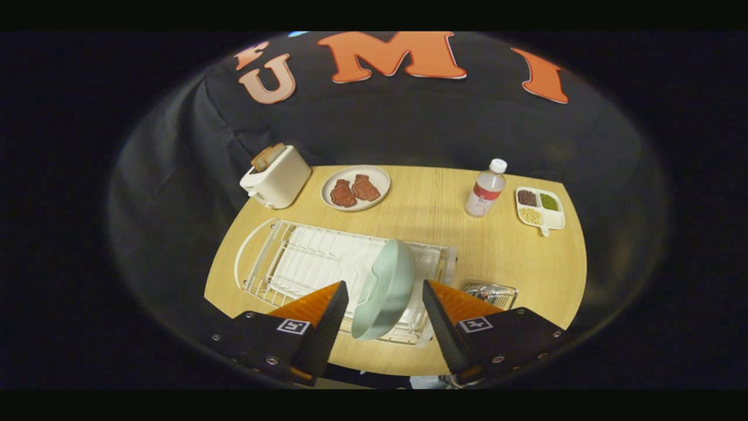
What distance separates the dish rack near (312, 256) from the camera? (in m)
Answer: 0.434 metres from the camera.
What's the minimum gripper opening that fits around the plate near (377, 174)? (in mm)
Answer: I'd put it at 197 millimetres.
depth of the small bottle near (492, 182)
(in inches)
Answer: 12.0 inches from the camera.
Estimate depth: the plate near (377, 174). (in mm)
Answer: Maybe 529 millimetres.
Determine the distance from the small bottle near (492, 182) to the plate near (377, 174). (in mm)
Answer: Just about 316 millimetres.
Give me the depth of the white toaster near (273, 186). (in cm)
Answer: 46.1 centimetres or so.
